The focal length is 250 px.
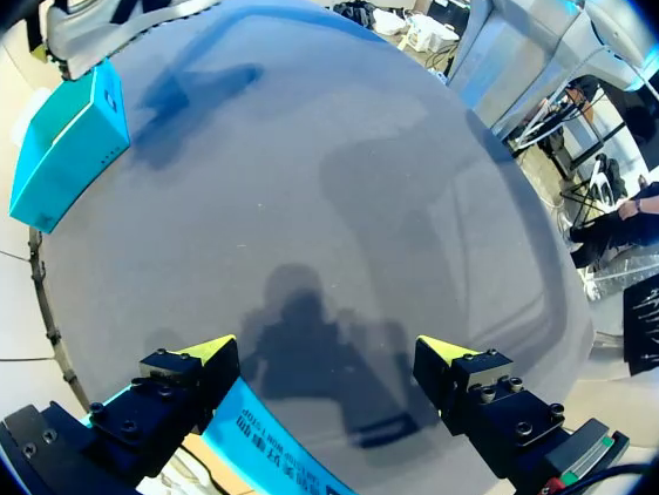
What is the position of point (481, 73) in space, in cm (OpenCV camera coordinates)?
(48.0, -54.8, 52.5)

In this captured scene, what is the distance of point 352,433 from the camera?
267 millimetres

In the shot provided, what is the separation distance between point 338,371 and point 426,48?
2493 millimetres

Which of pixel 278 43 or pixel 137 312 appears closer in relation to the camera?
pixel 137 312

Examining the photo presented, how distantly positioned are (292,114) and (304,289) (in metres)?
0.285

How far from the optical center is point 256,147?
351 mm

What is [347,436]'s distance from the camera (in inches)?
10.43

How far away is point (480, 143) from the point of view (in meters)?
0.399

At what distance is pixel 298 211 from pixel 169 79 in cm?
47.5

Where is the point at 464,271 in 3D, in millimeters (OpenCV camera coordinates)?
(204, 36, 333)

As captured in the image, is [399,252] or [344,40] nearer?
[399,252]

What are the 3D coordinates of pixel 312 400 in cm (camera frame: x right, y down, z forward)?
(-2.2, 19.7, 27.5)

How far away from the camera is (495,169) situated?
1.272ft

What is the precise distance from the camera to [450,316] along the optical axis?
1.037 ft

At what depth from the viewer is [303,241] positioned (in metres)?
0.323

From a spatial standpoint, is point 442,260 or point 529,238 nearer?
point 442,260

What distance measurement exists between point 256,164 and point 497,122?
2.760ft

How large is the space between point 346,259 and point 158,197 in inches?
12.04

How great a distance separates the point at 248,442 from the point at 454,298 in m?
0.319

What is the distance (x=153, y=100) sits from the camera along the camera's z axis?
1.198 feet

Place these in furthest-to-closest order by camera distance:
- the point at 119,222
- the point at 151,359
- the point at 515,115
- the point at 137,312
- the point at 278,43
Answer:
1. the point at 515,115
2. the point at 278,43
3. the point at 119,222
4. the point at 137,312
5. the point at 151,359

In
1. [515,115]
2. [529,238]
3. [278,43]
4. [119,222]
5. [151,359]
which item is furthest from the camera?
[515,115]

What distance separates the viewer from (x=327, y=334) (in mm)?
298
